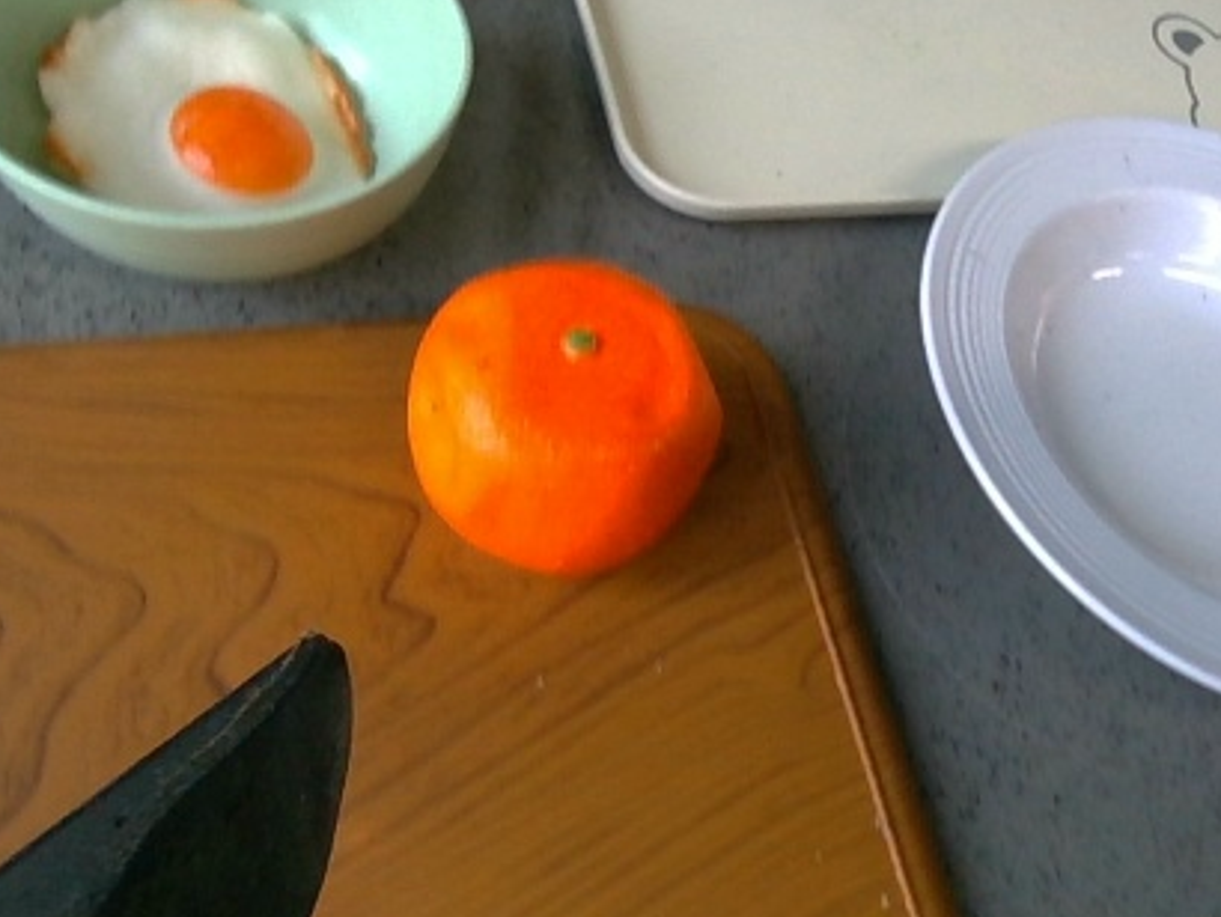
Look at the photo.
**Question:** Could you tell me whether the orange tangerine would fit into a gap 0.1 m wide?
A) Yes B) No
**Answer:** A)

